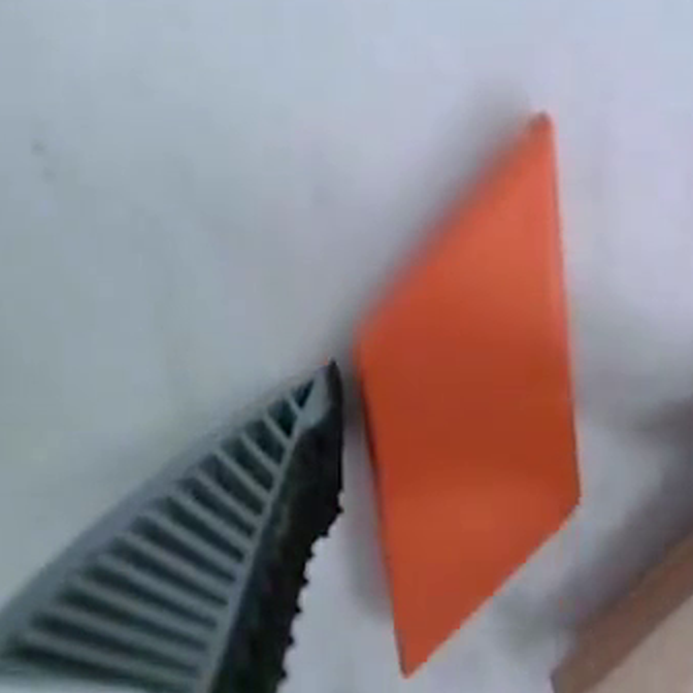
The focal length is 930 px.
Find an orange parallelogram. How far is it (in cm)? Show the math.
Pixel: (475, 399)
Edges: (363, 403), (573, 387)
Span in pixels = √((573 − 363)² + (403 − 387)²) = 211 px
Real span ≈ 2.5 cm
Distance from the camera = focal length × real span / span in pixels = 930 × 2.5 / 211 = 11.0 cm
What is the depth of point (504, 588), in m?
0.126
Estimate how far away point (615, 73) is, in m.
0.105
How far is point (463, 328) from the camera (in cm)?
10.8
